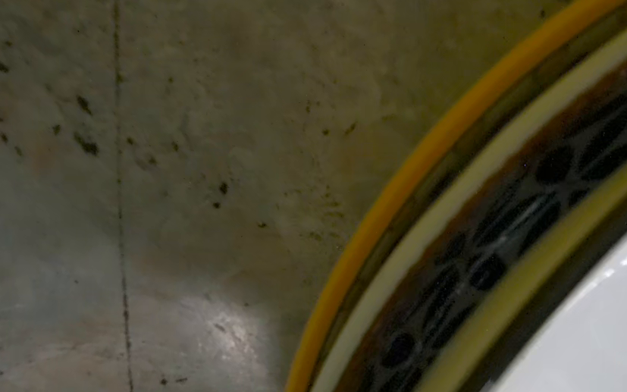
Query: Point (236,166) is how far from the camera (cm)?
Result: 11.2 centimetres
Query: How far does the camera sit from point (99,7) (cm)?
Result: 10.1 centimetres
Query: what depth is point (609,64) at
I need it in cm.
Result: 6.8 centimetres
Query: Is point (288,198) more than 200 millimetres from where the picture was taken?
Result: no
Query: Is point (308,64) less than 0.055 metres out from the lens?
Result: no
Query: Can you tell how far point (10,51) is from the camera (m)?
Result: 0.101 metres
